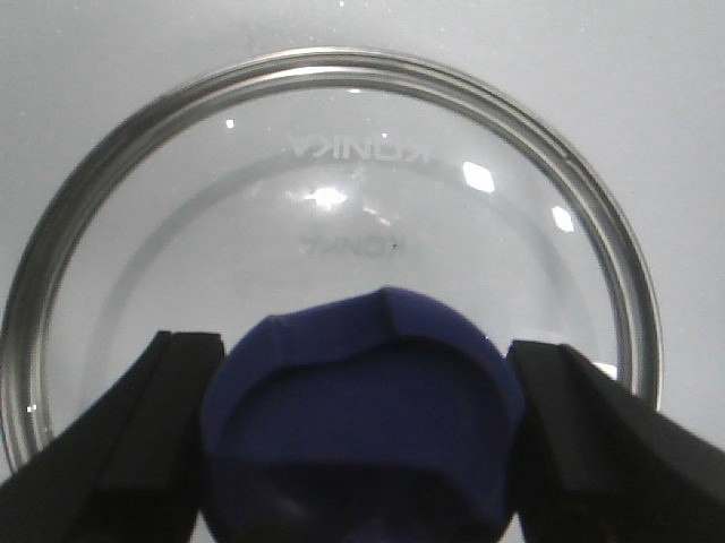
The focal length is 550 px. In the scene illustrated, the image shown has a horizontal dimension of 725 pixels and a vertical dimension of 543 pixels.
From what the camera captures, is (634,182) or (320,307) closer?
(320,307)

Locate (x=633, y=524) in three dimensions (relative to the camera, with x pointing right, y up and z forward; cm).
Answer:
(3.6, -3.7, 7.4)

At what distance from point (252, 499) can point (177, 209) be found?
0.114m

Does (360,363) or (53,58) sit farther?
(53,58)

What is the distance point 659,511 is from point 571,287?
0.115 m

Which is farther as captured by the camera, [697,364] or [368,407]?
[697,364]

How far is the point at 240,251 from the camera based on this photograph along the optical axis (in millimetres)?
175

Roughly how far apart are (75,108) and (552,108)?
0.147 m

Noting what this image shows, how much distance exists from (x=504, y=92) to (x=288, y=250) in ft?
0.275

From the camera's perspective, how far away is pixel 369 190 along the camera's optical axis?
175 mm

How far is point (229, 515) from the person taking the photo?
79 mm

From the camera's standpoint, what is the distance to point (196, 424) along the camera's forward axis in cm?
8.4

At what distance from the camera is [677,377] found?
7.17 inches

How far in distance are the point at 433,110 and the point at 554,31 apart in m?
0.045

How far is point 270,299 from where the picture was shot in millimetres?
177

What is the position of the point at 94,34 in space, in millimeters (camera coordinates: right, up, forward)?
(-82, 64, 170)

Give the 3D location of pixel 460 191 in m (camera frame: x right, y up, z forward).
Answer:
(0.031, 0.017, 0.176)

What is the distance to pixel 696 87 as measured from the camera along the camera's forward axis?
0.575 feet

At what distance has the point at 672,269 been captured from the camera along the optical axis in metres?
0.179

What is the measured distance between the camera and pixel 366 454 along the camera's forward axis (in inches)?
3.10

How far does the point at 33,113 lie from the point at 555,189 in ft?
0.536
